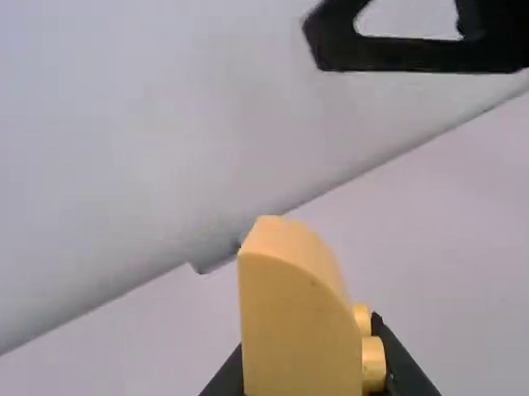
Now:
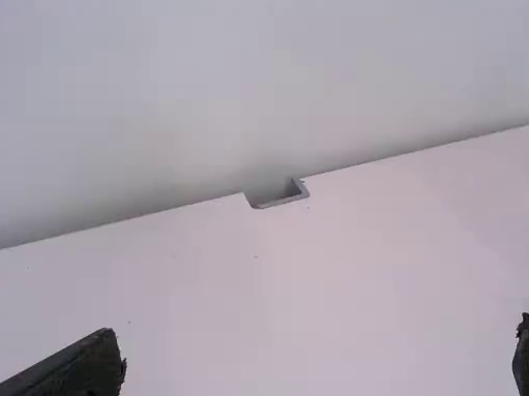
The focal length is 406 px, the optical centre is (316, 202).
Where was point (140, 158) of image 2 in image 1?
[78, 255]
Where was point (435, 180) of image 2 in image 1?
[369, 204]
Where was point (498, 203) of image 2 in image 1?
[430, 210]
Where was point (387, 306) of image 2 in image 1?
hidden
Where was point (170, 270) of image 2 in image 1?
[125, 354]
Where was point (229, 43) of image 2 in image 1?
[136, 132]
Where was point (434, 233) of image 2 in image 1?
[374, 254]
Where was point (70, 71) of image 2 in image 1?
out of view
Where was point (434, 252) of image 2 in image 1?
[376, 272]
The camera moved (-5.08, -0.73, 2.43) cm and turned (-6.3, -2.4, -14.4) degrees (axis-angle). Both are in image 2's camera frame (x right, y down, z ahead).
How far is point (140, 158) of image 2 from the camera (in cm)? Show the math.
Match in image 1: (78, 255)
Lens distortion: small
Corrected for the turn = (78, 255) rotated by (6.3, 2.4, 14.4) degrees = (100, 153)
Disparity in x = 100 − 140 = -40 px
Pixels from centre = 100 − 316 = -216 px
Depth = (focal length × move right − pixels from centre × move ahead) / disparity = (406 × (-5.08) − (-216) × 2.43) / (-40) = (-2062.48 − (-524.88)) / (-40) = -1537.6 / (-40) = 38.4 cm
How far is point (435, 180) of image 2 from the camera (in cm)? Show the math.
Match in image 1: (369, 204)
Lens distortion: small
Corrected for the turn = (369, 204) rotated by (6.3, 2.4, 14.4) degrees = (390, 175)
Disparity in x = 390 − 435 = -45 px
Pixels from centre = 390 − 316 = 74 px
Depth = (focal length × move right − pixels from centre × move ahead) / disparity = (406 × (-5.08) − 74 × 2.43) / (-45) = (-2062.48 − 179.82) / (-45) = -2242.3 / (-45) = 49.8 cm
